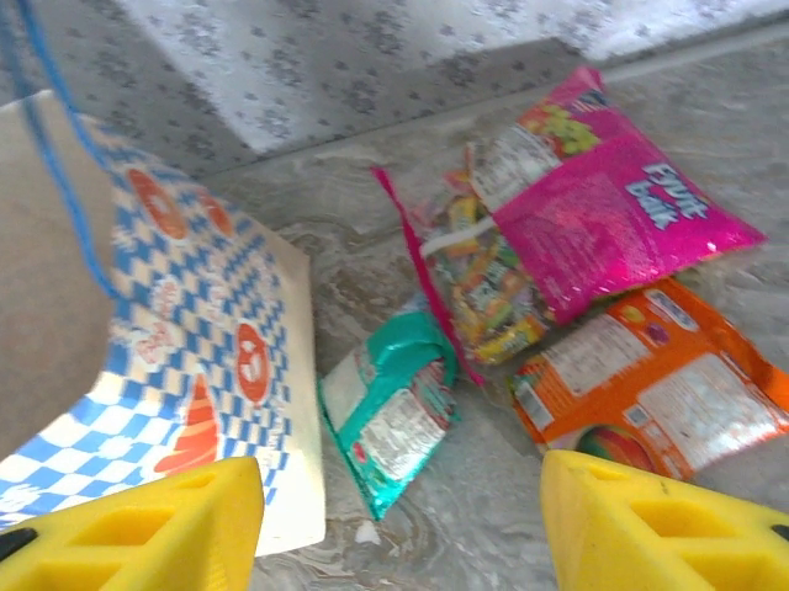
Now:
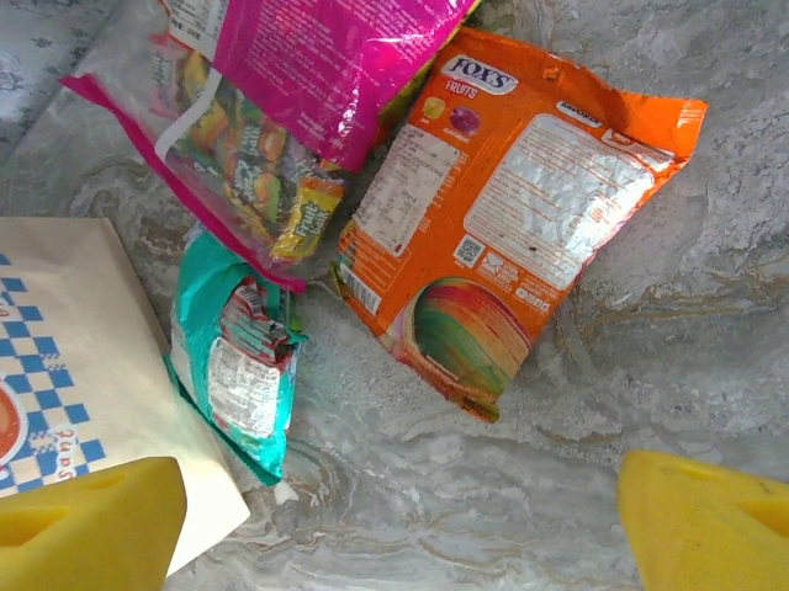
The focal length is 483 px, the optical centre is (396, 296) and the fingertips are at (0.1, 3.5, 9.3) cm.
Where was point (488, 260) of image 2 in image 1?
[650, 428]
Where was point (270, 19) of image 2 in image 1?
[551, 212]
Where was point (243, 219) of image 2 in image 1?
[458, 317]
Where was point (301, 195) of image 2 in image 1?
[520, 323]
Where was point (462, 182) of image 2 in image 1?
[645, 371]
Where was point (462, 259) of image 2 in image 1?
[630, 419]
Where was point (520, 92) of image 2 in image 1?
[699, 334]
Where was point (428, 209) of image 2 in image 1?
[612, 376]
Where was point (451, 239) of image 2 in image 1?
[625, 403]
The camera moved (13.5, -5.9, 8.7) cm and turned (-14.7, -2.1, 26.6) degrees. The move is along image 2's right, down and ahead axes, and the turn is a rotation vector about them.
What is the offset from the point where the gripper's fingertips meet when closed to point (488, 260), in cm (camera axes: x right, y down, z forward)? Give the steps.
Same point in image 1: (650, 428)
Lens distortion: small
Corrected for the turn = (650, 428) rotated by (14.7, 2.1, -26.6) degrees = (676, 174)
Disparity in x = 676 − 488 = 188 px
Pixels from centre = 676 − 396 = 280 px
Depth = (focal length × move right − pixels from centre × move ahead) ÷ disparity = (483 × 13.5 − 280 × 8.7) ÷ 188 = (6520.5 − 2436) ÷ 188 = 4084.5 ÷ 188 = 21.7 cm
Right of the camera = (x − centre x) × depth ÷ focal length = (488 − 396) × 21.7 ÷ 483 = 4.1 cm
Down from the camera = (y − centre y) × depth ÷ focal length = (260 − 296) × 21.7 ÷ 483 = -1.6 cm
Offset = (right, down, depth) − fingertips = (4.1, -1.6, 21.7) − (0.1, 3.5, 9.3) = (4.0, -5.1, 12.4) cm
Between the fingers? no
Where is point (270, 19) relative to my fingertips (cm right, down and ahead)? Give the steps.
Same point in image 1: (551, 212)
Lens distortion: small
Corrected for the turn = (551, 212) rotated by (14.7, 2.1, -26.6) degrees = (496, 3)
Disparity in x = 496 − 270 = 226 px
Pixels from centre = 496 − 396 = 100 px
Depth = (focal length × move right − pixels from centre × move ahead) ÷ disparity = (483 × 13.5 − 100 × 8.7) ÷ 226 = (6520.5 − 870) ÷ 226 = 5650.5 ÷ 226 = 25.0 cm
Right of the camera ≈ -6.6 cm
Down from the camera ≈ -14.5 cm
Offset = (right, down, depth) − fingertips = (-6.6, -14.5, 25.0) − (0.1, 3.5, 9.3) = (-6.7, -18.0, 15.7) cm
Between the fingers? no
